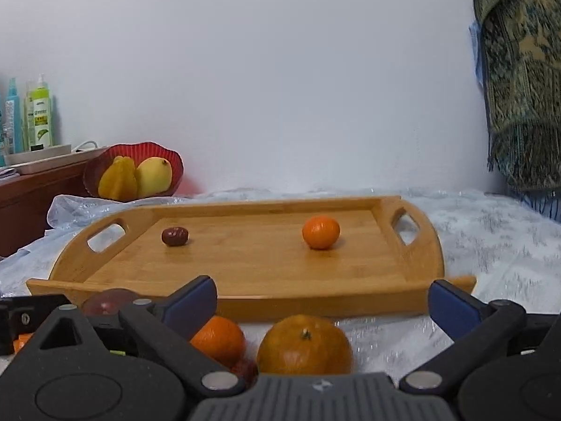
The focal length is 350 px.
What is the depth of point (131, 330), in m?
0.073
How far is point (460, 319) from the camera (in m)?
0.104
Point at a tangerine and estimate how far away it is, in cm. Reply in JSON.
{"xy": [321, 232], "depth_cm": 33.7}
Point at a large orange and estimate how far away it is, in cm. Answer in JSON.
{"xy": [302, 344], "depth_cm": 16.6}
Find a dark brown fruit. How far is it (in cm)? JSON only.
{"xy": [175, 236], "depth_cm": 35.9}
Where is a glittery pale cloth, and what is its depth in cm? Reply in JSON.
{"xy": [534, 262], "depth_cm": 30.7}
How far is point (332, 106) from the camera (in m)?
0.766
